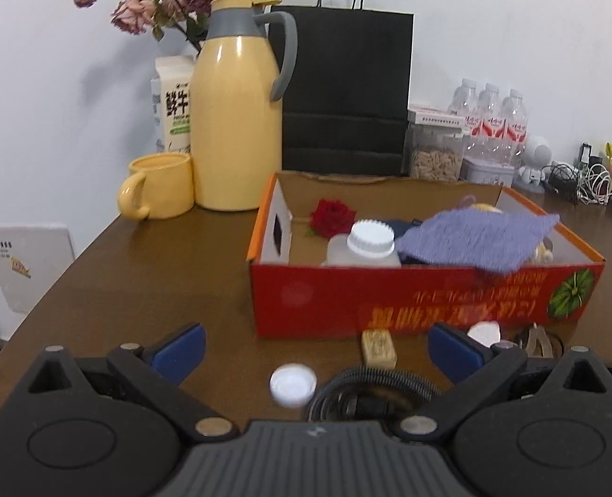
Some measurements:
the camera and the spot at (505, 394) more than 6 inches apart?

No

Depth to the spot at (430, 115), please.

About 21.3 inches

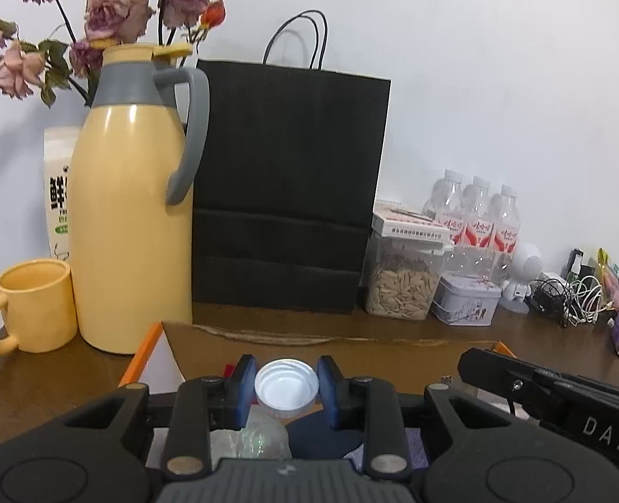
the camera and the spot at (340, 274) more than 31 inches apart?

No

Depth to the spot at (192, 96), please.

About 10.2 inches

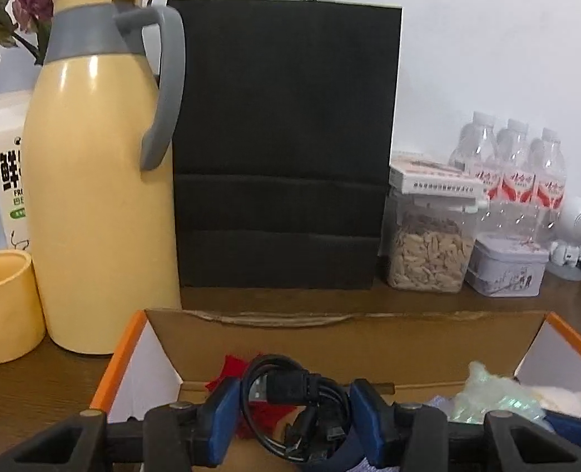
the camera and the spot at (287, 307) more than 9 inches apart?

Yes

Depth to the spot at (499, 366), please.

About 12.4 inches

